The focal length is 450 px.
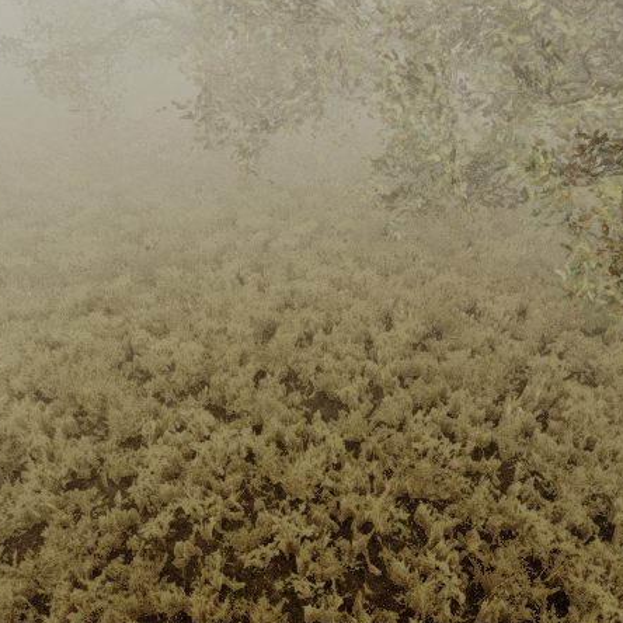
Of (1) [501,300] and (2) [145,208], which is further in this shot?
(2) [145,208]

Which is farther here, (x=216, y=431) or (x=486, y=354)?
(x=486, y=354)

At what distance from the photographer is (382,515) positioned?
5.27 m

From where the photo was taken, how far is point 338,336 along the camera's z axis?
7.79 meters

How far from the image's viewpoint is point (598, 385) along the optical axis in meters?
7.26

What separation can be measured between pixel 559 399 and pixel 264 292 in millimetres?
5589

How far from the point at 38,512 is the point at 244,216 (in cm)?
727

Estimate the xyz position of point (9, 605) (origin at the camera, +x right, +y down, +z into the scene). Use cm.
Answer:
(-287, 279, 440)

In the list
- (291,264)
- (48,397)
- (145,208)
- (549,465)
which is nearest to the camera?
(549,465)

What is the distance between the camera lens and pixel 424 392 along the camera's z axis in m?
6.71

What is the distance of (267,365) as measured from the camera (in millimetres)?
7234

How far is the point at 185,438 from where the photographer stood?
611 centimetres

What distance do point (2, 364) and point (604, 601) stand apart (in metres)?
8.39

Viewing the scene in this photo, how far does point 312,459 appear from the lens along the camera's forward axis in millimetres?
5498

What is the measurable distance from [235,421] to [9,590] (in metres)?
2.84

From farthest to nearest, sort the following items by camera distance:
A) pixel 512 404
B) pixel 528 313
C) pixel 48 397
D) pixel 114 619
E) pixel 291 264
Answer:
1. pixel 291 264
2. pixel 528 313
3. pixel 48 397
4. pixel 512 404
5. pixel 114 619

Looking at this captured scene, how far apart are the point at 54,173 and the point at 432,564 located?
46.1 ft

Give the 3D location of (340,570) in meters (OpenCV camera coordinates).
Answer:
(0.32, 2.80, 4.96)

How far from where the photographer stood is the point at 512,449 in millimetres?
5850

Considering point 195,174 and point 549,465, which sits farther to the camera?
point 195,174

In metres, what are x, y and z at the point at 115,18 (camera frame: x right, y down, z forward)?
(-6.46, -9.69, 14.62)

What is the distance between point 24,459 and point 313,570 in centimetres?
389

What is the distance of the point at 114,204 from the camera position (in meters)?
11.3
